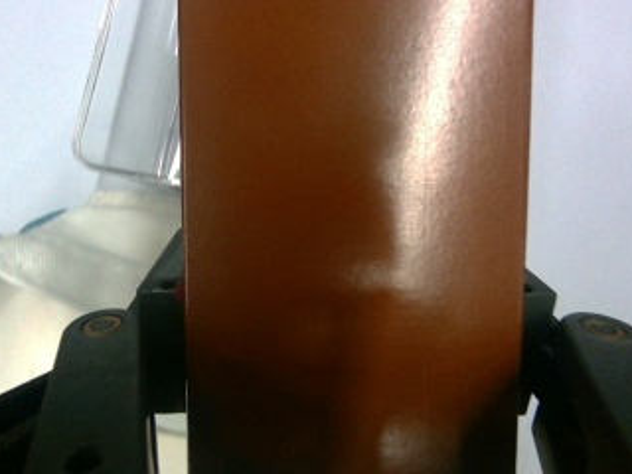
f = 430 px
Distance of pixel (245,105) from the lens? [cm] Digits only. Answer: 6.7
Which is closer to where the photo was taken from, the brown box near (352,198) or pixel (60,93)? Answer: brown box near (352,198)
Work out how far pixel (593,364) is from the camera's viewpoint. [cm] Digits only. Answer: 6.6
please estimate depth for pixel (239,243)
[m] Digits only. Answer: 0.069
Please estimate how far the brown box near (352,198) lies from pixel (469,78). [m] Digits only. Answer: 0.026
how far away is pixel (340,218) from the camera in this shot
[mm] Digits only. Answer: 69
